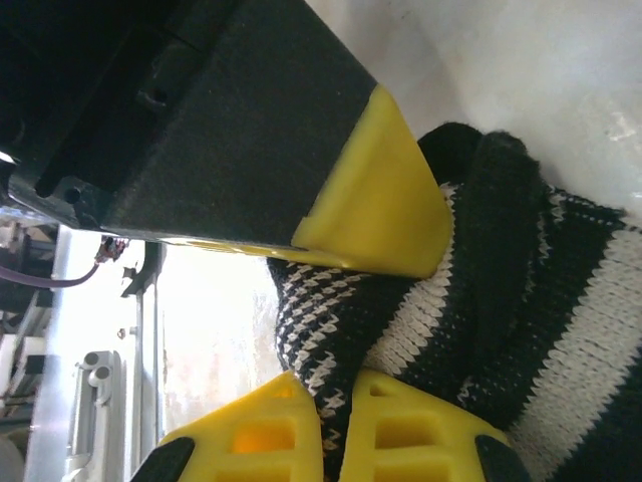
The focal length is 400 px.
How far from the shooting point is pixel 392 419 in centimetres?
7.1

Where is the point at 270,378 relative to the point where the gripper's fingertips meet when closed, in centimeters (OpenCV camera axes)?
(-2.1, 1.8, 6.4)

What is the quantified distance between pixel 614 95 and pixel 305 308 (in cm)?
7.9

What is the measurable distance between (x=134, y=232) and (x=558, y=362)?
8.4 cm

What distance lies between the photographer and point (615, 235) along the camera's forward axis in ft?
0.24

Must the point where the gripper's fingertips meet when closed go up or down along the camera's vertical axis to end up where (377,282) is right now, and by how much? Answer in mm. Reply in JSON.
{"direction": "up", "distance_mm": 27}

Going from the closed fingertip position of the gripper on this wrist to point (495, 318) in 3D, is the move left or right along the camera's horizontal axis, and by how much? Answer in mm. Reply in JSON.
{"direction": "right", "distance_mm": 36}

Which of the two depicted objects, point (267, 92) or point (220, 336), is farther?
point (220, 336)

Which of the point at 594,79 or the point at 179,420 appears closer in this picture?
the point at 594,79

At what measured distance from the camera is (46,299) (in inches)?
32.00

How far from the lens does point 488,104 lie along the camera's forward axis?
0.339 ft

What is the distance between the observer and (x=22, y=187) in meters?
0.07

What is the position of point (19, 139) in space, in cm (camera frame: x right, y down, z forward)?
(-5.4, -1.9, 6.9)

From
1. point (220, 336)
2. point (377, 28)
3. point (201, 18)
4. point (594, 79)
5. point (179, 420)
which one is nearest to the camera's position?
point (201, 18)

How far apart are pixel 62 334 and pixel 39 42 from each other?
63.5 centimetres

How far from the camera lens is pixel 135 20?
6.5 centimetres

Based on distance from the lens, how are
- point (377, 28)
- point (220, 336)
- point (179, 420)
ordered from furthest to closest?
1. point (179, 420)
2. point (220, 336)
3. point (377, 28)

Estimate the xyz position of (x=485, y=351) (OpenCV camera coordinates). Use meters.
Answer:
(0.035, 0.023, 0.084)

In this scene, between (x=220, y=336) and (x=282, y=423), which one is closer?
(x=282, y=423)

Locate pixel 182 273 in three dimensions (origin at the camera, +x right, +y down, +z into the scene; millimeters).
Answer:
(-88, 18, 250)

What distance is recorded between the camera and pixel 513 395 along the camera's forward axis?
82 mm

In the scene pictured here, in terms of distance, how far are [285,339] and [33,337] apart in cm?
88.6

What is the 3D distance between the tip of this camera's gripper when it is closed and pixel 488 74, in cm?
9.3

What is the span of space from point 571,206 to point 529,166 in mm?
12

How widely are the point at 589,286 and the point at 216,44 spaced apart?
0.267ft

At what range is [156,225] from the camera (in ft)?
0.22

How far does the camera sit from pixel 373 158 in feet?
0.24
